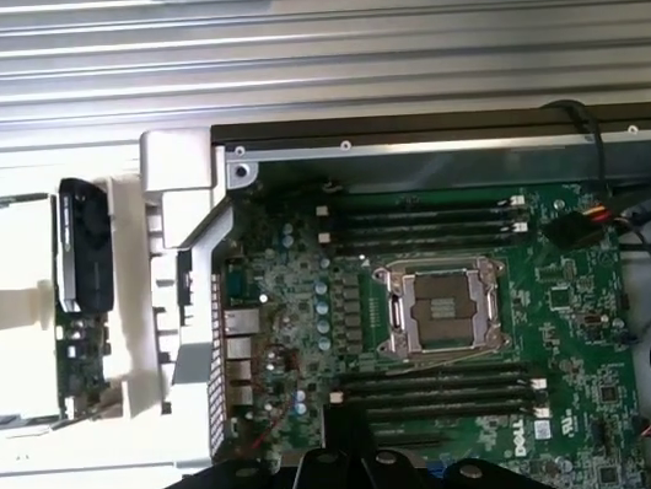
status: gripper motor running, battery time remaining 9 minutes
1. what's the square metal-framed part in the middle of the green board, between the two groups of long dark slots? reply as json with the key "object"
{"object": "cpu socket"}
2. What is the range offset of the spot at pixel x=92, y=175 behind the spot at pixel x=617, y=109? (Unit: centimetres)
15.8 cm
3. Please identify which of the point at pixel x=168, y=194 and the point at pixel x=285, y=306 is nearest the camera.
the point at pixel x=168, y=194
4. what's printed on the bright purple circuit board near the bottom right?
the circuit board is actually green, and it says dell there.
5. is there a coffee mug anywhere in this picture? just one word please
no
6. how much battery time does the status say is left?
the status says there are 9 minutes of battery time left.
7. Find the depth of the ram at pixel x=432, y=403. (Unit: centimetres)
36.6 cm
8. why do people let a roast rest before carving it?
resting helps the meat hold on to its juices so it stays moist when it's cut.
